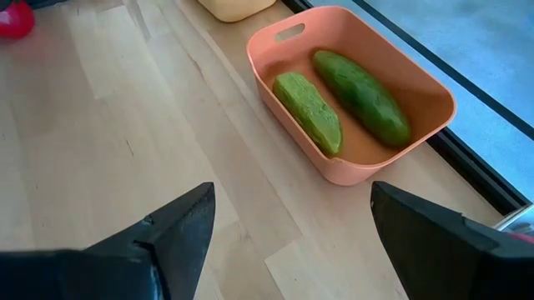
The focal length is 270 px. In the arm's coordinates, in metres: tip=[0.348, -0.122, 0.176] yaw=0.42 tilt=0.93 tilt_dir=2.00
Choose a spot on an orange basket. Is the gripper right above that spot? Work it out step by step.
Orange basket: pixel (336, 32)
Going straight down, the gripper lands at: (280, 270)
Offset right in the picture ≈ 0.077 m
Offset up in the picture ≈ 0.276 m
Picture right, in the arm's axes = (cos(yaw), sin(yaw)) = (cos(0.42), sin(0.42)) = (0.913, 0.408)
Picture up, in the arm's axes = (-sin(yaw), cos(yaw)) = (-0.408, 0.913)
Move = offset right · picture right + offset up · picture up = 0.077 · (0.913, 0.408) + 0.276 · (-0.408, 0.913) = (-0.042, 0.283) m
Goal = tip + move = (0.348, -0.122) + (-0.042, 0.283) = (0.306, 0.161) m
Length of the move = √((-0.042)² + 0.283²) = 0.286 m
Lined up (within 0.02 m)? 0.286 ≥ 0.02, so no
